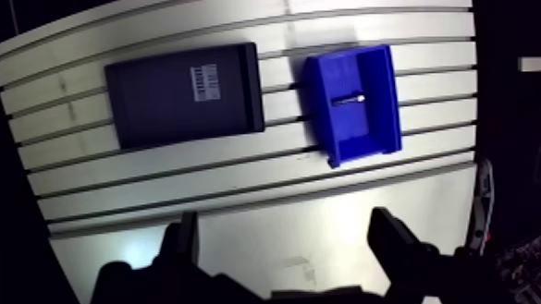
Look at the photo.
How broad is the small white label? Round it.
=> 0.04 m
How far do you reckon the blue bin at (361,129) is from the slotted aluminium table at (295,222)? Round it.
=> 0.18 m
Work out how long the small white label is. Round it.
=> 0.05 m
